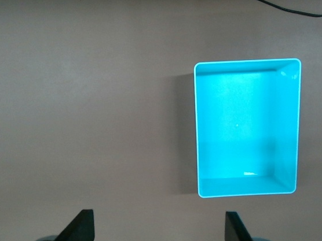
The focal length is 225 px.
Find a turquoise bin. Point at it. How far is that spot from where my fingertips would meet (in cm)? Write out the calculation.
Where the fingertips would meet: pixel (161, 215), depth ≈ 16.4 cm
Turquoise bin: pixel (246, 127), depth ≈ 61.6 cm
Ahead = object depth - fingertip depth = 61.6 - 16.4 = 45.2 cm
Right of the fingertips ≈ 20.4 cm
Down from the fingertips ≈ -7.7 cm
Distance = √(ahead² + right² + down²) = √(45.2² + 20.4² + (-7.7)²) = 50.2 cm
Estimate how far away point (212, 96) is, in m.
0.604
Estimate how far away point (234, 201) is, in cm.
65.4
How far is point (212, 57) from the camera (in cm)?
59.0
